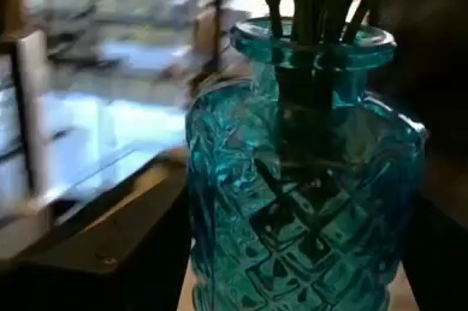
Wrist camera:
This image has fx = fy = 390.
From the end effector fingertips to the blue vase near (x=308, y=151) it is 0.034 meters.
